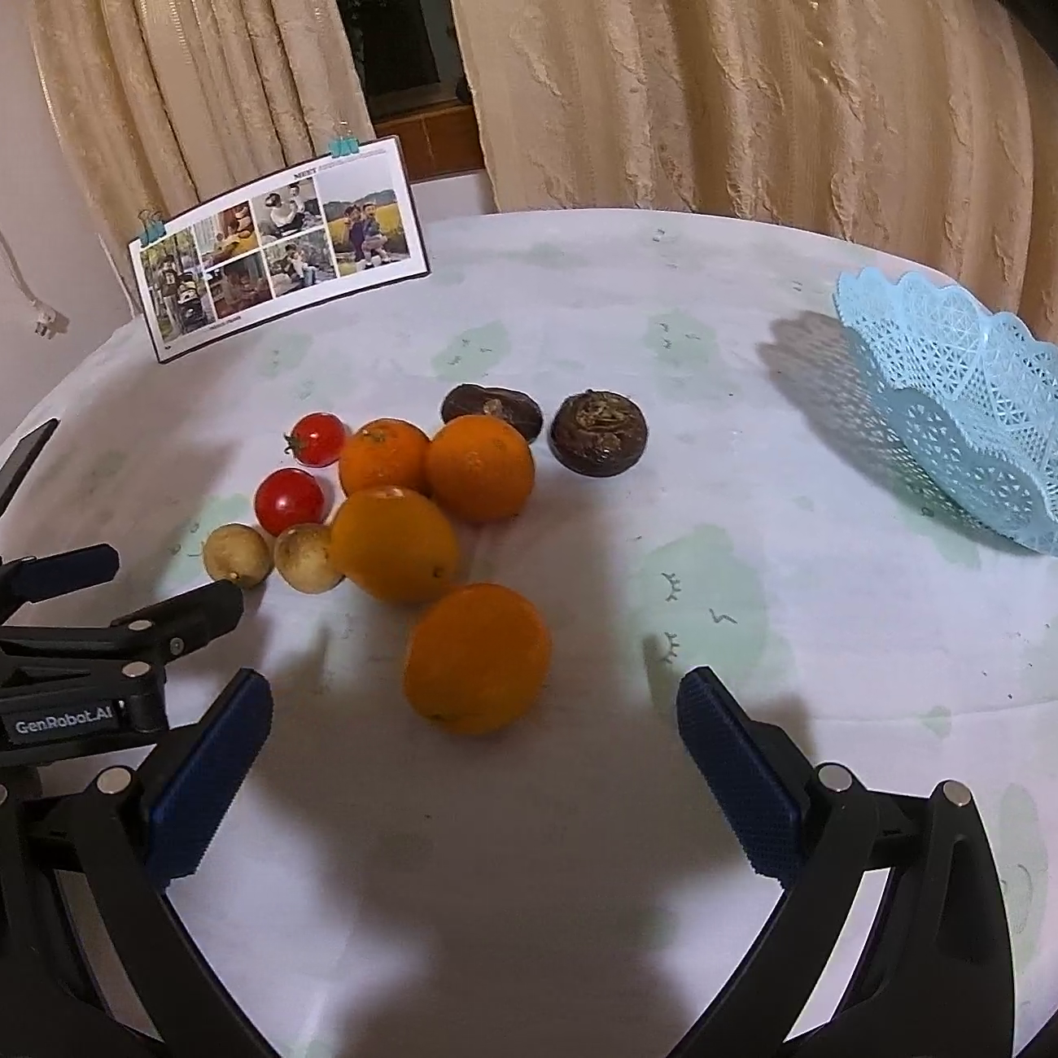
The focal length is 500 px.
The clipped photo card at (314, 233) and the orange at (391, 541): which is further from the camera? Tell me briefly.
Answer: the clipped photo card
